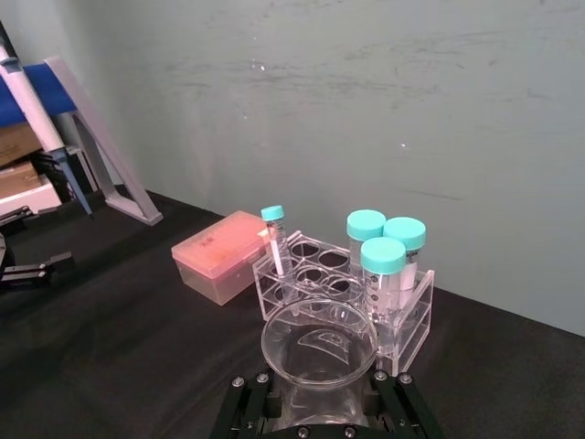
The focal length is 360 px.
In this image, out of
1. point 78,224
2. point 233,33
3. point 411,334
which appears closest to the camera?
point 411,334

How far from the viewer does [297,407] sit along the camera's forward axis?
5.14 inches

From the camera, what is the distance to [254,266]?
0.359 meters

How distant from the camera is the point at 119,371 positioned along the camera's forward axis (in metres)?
0.358

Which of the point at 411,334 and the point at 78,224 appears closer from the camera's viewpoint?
the point at 411,334

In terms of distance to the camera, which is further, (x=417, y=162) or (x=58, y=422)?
(x=417, y=162)

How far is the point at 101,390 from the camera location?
343mm

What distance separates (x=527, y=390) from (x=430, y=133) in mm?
427

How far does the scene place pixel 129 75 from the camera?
1.108 metres

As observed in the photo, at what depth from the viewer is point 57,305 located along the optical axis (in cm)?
46.1

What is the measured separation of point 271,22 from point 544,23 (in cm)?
45.7

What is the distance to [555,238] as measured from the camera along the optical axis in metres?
0.559

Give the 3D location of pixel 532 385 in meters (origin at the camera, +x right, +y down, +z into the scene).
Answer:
(0.199, 0.137, 0.295)

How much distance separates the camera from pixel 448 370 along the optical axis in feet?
1.038

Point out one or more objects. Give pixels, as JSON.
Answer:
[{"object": "beaker", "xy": [319, 345]}]

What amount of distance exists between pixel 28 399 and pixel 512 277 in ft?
2.325

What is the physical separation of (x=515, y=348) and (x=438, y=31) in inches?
17.64

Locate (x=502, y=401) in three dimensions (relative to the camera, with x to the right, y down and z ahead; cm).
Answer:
(17.0, 14.7, 28.8)
